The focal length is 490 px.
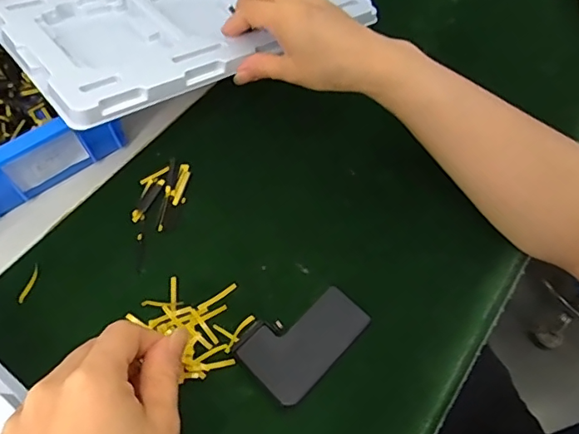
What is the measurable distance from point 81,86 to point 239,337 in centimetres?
20.6

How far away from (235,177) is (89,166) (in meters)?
0.12

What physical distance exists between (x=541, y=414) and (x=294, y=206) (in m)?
0.89

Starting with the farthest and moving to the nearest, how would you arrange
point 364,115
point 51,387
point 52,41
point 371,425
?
1. point 364,115
2. point 52,41
3. point 371,425
4. point 51,387

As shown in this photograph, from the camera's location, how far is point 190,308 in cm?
34.7

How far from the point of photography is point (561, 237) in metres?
0.34

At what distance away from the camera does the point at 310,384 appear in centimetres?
31.6

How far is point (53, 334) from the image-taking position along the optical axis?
338 millimetres

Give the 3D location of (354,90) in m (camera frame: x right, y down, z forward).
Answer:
(0.050, -0.096, 0.367)

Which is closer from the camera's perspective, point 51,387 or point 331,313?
point 51,387

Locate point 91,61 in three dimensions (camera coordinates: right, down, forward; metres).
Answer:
(-0.150, -0.118, 0.371)

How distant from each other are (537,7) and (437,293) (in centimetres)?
34.4

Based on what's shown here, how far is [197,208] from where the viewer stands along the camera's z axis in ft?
1.28

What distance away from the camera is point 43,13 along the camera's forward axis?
39.8 cm

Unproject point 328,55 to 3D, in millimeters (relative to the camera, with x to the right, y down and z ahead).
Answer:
(29, -119, 356)

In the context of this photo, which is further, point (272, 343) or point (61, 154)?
point (61, 154)

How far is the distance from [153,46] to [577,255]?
0.36 metres

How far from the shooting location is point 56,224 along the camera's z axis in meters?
0.39

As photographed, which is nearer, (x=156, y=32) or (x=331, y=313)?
(x=331, y=313)

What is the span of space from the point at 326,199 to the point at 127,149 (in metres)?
0.17

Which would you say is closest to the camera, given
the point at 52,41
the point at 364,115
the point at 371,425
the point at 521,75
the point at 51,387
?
the point at 51,387

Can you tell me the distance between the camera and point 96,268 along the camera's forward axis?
14.35 inches

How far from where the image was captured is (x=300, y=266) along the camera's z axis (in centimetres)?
36.1
